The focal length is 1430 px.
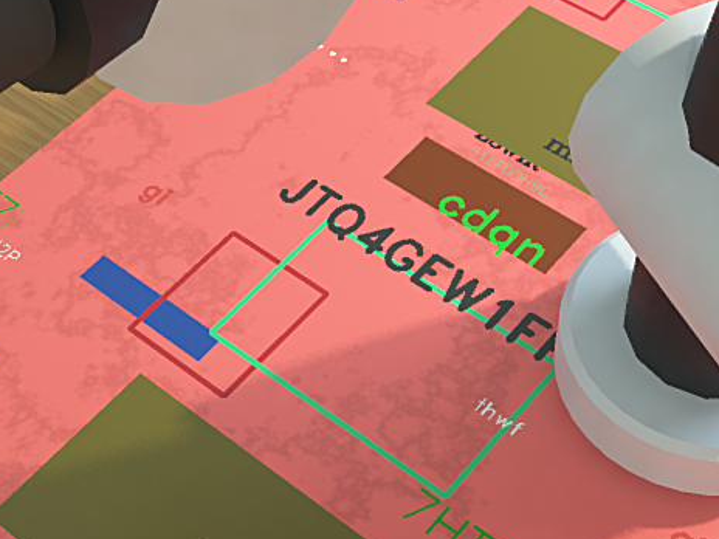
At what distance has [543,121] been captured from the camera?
711 mm

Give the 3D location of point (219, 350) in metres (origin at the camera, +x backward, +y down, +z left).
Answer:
(-0.634, 0.036, 0.062)

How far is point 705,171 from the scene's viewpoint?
0.485 metres

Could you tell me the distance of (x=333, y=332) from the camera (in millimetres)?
638

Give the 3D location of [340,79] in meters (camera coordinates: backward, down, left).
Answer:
(-0.732, -0.097, 0.010)

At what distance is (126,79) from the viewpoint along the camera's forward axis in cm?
42.6

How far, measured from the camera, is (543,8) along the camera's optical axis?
2.491ft

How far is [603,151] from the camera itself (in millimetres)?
522

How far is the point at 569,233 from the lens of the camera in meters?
0.668

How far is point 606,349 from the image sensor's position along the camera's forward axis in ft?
1.927

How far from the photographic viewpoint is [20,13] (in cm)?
38.1
